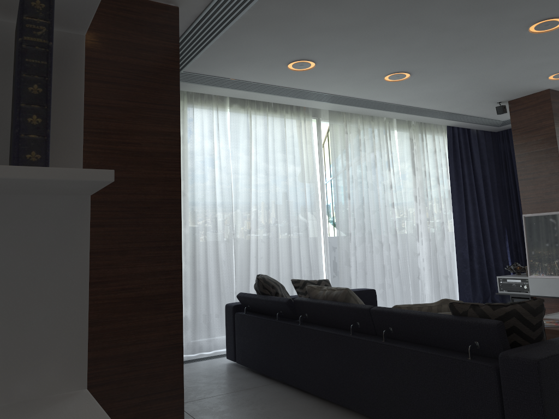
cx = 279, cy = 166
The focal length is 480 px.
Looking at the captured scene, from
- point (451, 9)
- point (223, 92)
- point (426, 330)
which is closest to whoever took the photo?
point (426, 330)

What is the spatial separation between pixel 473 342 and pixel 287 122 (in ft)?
12.2

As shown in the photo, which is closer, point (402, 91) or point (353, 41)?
point (353, 41)

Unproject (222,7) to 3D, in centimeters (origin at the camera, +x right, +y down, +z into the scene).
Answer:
(-37, -105, 318)

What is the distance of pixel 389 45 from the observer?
12.9 feet

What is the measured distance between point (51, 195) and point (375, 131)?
560 cm

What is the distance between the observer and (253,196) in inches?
204

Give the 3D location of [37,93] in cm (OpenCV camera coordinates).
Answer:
(-40, -12, 80)

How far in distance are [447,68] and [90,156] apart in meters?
3.32

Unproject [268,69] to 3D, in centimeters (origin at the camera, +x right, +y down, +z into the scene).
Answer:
(-10, -88, 433)

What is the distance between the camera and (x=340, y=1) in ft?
10.4

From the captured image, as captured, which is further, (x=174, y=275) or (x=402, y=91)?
(x=402, y=91)

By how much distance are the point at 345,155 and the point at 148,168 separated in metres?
3.31

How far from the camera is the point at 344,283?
18.2 feet

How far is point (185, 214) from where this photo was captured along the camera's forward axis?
15.6ft

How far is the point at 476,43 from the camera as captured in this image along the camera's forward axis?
13.0ft

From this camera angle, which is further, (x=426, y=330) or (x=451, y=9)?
(x=451, y=9)

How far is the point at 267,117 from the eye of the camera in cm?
537

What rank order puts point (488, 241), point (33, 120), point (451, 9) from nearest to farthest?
point (33, 120) < point (451, 9) < point (488, 241)

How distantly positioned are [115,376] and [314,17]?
8.45ft

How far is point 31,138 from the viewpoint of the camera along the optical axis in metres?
0.79

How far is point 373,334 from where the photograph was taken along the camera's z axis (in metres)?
2.79

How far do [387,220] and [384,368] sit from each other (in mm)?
3611
